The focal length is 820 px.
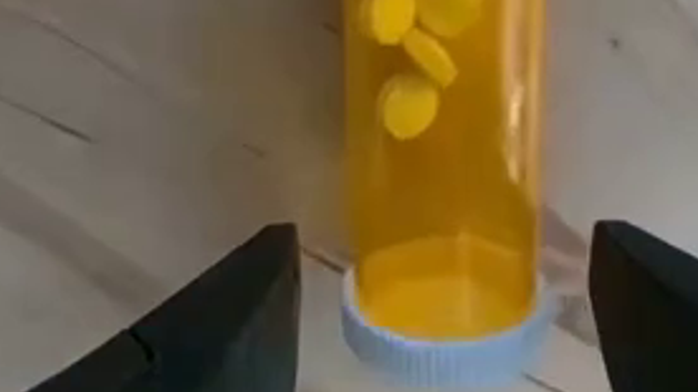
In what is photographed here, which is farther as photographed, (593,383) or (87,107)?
(593,383)

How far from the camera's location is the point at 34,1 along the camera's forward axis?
0.098 meters

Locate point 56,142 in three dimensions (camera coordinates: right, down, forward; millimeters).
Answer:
(-38, -7, 107)

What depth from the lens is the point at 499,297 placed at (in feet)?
0.356

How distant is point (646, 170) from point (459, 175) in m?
0.036

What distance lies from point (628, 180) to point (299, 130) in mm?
51

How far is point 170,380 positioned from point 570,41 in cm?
7.3

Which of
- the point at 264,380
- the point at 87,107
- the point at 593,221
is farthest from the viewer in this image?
the point at 593,221

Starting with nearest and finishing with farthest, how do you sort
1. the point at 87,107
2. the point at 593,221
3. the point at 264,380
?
1. the point at 264,380
2. the point at 87,107
3. the point at 593,221

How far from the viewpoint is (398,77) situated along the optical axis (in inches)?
3.94

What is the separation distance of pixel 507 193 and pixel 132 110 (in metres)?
0.050

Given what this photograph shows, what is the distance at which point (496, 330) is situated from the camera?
0.352ft

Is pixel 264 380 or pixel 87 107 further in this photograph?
pixel 87 107

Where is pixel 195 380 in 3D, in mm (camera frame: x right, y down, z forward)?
(-12, 14, 66)

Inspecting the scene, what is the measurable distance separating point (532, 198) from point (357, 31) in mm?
33

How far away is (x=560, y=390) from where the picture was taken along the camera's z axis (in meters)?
0.141

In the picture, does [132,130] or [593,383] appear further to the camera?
[593,383]

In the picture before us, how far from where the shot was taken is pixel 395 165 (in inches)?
4.15

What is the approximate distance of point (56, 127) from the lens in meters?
0.106

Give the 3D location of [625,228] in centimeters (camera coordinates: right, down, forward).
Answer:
(3.5, 0.4, 10.4)

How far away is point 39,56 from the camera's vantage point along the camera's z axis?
0.101 m

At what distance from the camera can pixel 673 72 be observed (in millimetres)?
116

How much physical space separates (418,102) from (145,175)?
38 millimetres
